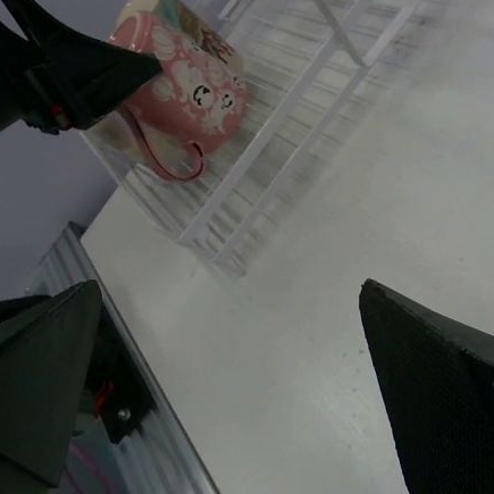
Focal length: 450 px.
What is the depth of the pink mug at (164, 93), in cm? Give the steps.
Real size ≈ 9.2 cm
Opposite edges: (133, 131), (201, 49)
Apparent size = √((201 − 133)² + (131 − 49)²) = 107 px
Distance from the camera = focal length × real size ÷ apparent size = 450 × 9.2 ÷ 107 = 38.7 cm
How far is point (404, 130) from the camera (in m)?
0.44
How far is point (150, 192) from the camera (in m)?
0.65
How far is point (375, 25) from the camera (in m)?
0.51
